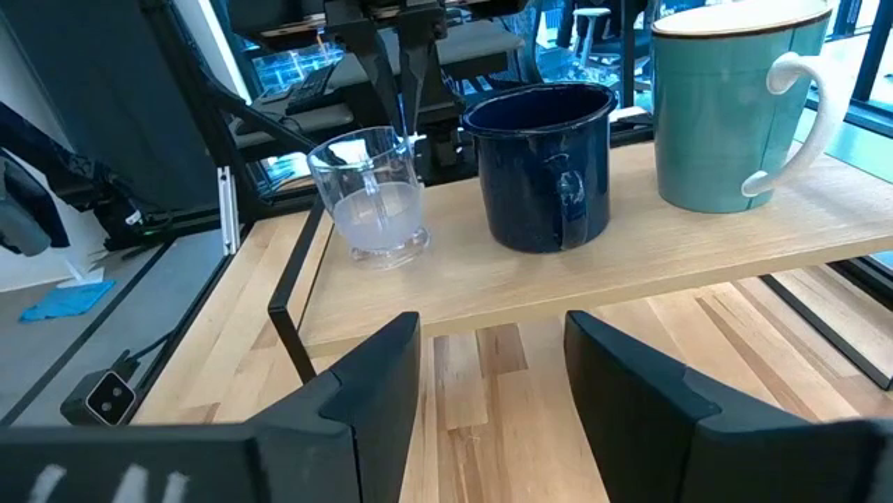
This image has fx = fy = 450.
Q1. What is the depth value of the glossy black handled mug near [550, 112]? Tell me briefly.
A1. Close to 33.4cm.

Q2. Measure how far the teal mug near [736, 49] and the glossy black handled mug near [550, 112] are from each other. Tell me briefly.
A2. Close to 12.2cm.

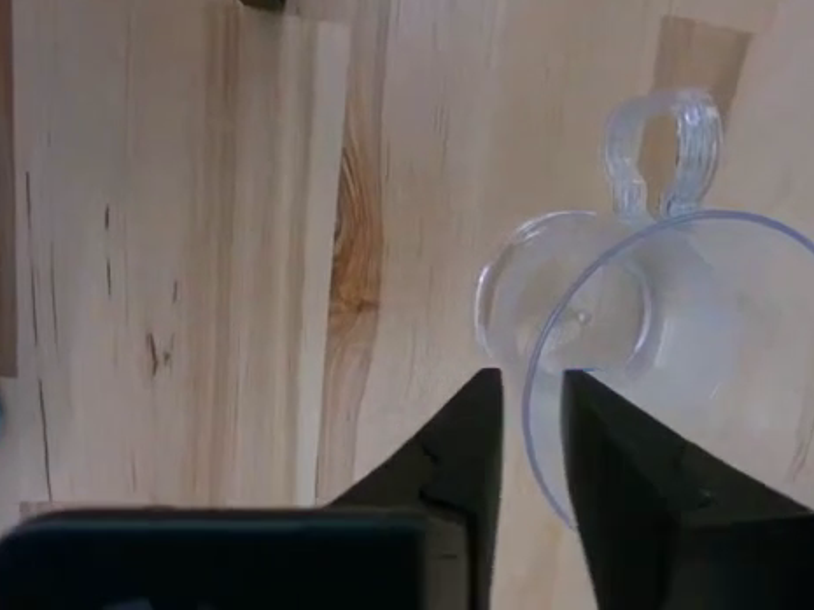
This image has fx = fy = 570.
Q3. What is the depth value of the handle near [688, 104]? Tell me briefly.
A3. Close to 18.4cm.

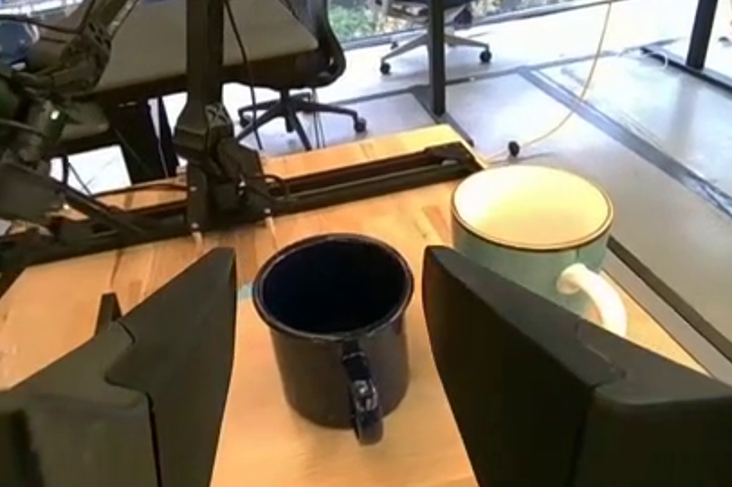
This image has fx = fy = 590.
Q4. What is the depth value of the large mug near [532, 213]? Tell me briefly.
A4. Close to 35.7cm.

